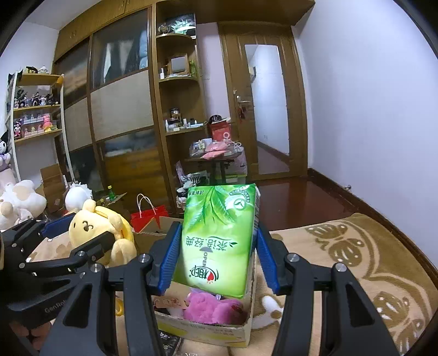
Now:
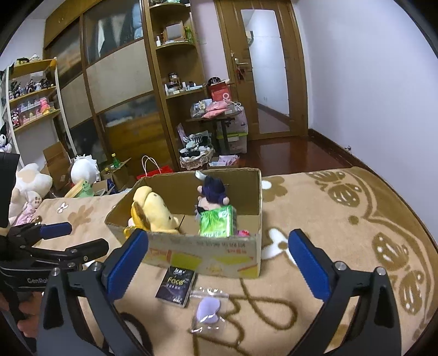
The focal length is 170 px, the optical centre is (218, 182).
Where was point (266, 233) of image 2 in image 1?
[259, 301]
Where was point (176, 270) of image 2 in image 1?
[162, 334]
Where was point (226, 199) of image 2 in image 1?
hidden
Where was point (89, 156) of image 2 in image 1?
[85, 185]
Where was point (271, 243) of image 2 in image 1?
[263, 312]
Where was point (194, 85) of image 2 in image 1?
[195, 122]
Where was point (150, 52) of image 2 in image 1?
[153, 84]
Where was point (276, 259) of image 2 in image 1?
[267, 329]
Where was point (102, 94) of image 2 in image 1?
[104, 121]
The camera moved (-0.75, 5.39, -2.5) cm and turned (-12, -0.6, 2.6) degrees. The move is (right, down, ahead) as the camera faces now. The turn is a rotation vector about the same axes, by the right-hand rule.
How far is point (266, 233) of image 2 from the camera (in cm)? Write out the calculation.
Match in image 1: (259, 301)
Lens distortion: too large to triangulate
Depth ≈ 29.6 cm
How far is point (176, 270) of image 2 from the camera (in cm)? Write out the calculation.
Match in image 1: (162, 334)
Lens distortion: too large to triangulate
Depth ≈ 23.8 cm
